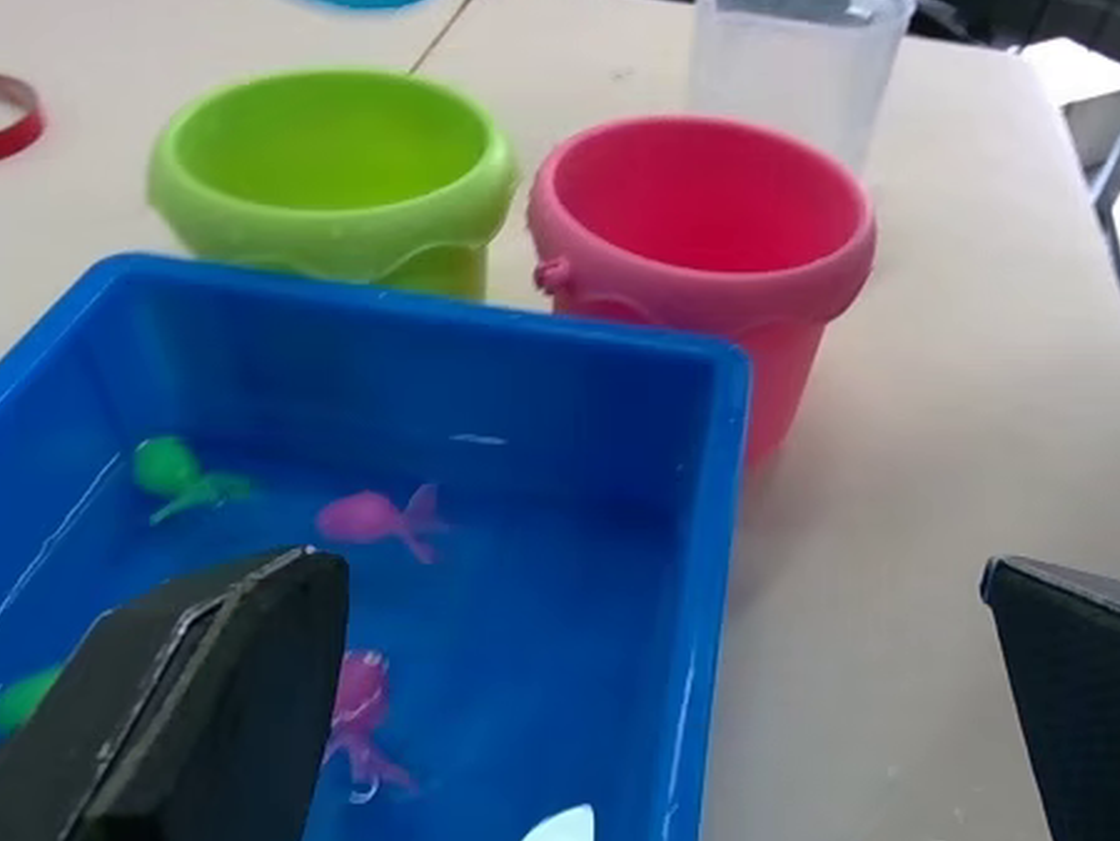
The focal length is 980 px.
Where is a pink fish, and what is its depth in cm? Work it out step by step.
Location: (362, 517)
Opposite edges: (324, 536), (440, 522)
Span in pixels = √((440 − 324)² + (536 − 522)²) = 117 px
True span ≈ 3.5 cm
Distance = focal length × true span / span in pixels = 980 × 3.5 / 117 = 29.3 cm
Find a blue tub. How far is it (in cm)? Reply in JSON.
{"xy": [552, 637], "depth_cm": 27.9}
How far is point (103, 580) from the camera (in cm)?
27.7
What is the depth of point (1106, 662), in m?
0.08
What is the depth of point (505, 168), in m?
0.32
